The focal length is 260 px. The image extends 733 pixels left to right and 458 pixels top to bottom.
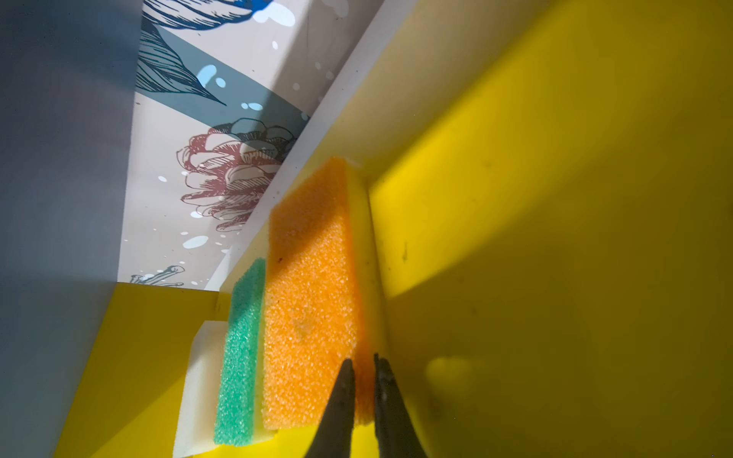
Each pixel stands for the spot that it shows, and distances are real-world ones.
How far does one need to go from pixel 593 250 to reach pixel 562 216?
11 mm

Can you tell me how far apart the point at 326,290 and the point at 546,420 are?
8.5cm

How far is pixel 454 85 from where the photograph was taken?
4.47 inches

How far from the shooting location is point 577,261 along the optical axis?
0.219 ft

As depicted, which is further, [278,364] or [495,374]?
[278,364]

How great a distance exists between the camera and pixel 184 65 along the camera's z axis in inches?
10.95

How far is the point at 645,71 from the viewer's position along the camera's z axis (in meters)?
0.07

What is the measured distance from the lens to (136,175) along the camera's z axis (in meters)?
0.38

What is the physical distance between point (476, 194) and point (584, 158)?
31mm

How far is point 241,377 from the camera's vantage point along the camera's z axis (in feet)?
0.59

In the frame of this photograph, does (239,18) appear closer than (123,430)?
Yes

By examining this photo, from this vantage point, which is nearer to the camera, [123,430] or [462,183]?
[462,183]

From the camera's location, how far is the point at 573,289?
0.217 ft

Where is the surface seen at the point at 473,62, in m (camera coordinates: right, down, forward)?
(0.046, -0.064, 0.108)

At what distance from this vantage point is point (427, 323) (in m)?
0.10

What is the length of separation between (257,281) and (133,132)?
29.3cm

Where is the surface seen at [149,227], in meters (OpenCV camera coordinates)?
(-0.395, 0.003, 0.471)

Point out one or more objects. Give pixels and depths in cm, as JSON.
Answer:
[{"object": "orange sponge", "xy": [309, 297], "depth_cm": 12.6}, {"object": "shelf", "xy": [556, 237], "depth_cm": 7.2}]
